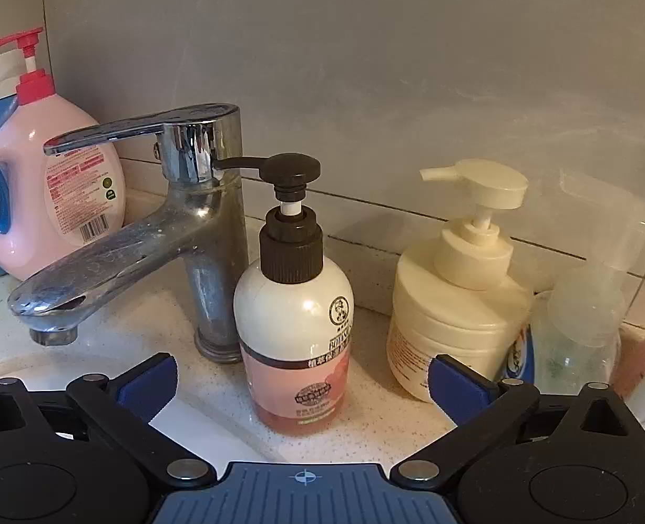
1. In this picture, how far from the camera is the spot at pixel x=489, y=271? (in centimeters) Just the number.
18.1
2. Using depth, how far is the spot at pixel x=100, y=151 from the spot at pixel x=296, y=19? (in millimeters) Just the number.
212
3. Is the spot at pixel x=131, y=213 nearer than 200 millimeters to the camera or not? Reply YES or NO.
NO
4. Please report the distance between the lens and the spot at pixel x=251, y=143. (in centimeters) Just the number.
28.9
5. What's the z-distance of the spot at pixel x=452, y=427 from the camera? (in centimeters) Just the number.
21.7
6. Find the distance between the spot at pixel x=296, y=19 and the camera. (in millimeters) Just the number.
222
